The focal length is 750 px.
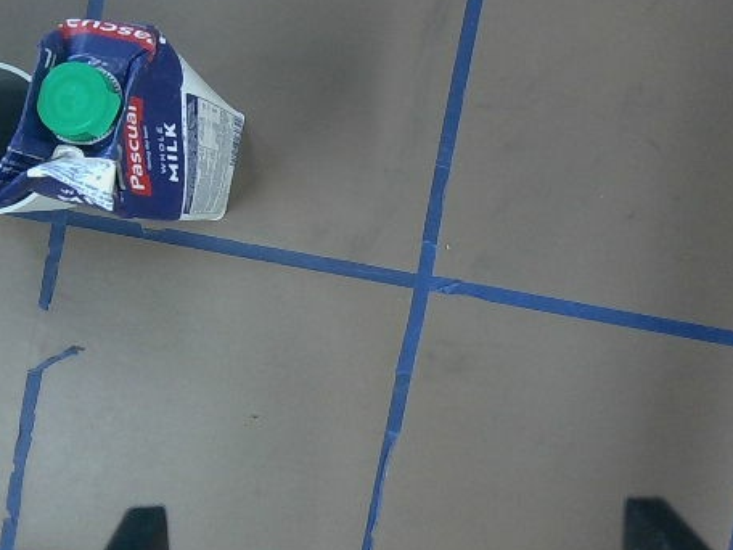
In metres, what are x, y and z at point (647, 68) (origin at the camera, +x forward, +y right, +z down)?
(0.486, 0.181, -0.134)

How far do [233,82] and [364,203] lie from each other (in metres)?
0.117

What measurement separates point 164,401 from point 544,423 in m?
0.256

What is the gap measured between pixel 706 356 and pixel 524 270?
0.132 m

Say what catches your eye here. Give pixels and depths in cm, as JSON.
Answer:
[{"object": "milk", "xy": [132, 137], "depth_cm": 31.3}]

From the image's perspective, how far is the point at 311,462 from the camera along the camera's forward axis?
510 mm

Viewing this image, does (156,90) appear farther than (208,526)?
No

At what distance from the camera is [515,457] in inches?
20.06

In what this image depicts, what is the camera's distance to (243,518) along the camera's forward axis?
514mm

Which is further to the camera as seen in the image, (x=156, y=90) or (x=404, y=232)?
(x=404, y=232)

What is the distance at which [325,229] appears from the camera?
49.6 centimetres

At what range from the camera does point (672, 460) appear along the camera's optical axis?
1.671ft

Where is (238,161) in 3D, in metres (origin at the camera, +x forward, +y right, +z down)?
(0.492, -0.085, -0.075)

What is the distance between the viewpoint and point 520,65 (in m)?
0.486

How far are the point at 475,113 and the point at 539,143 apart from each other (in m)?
0.046

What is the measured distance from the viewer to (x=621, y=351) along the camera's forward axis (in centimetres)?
50.3

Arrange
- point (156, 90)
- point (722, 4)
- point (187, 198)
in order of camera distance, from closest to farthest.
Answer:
1. point (156, 90)
2. point (187, 198)
3. point (722, 4)

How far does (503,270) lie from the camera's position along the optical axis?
1.633ft
